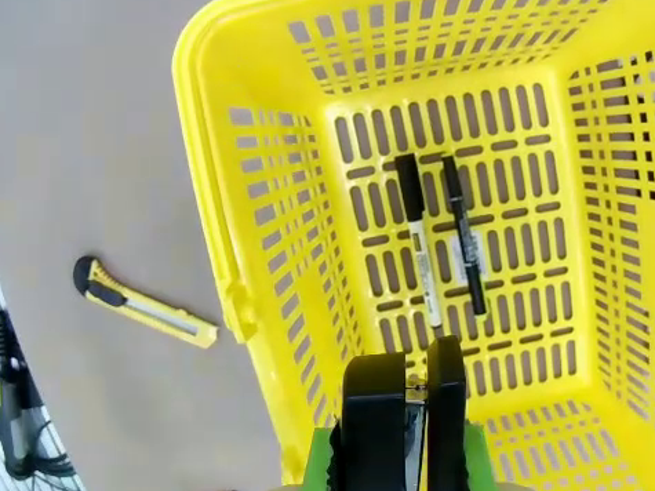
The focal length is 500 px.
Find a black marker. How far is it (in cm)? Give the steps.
Position in the image: (451, 174)
Edge pixels: (447, 156), (483, 313)
Size in pixels = √((483 − 447)² + (313 − 156)²) = 161 px
Real size ≈ 12.4 cm
Depth = focal length × real size / size in pixels = 500 × 12.4 / 161 = 38.5 cm
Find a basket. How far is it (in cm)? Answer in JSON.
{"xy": [586, 84], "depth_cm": 31.0}
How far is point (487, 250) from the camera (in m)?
0.387
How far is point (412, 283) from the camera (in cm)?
39.4
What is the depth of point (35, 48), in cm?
32.6
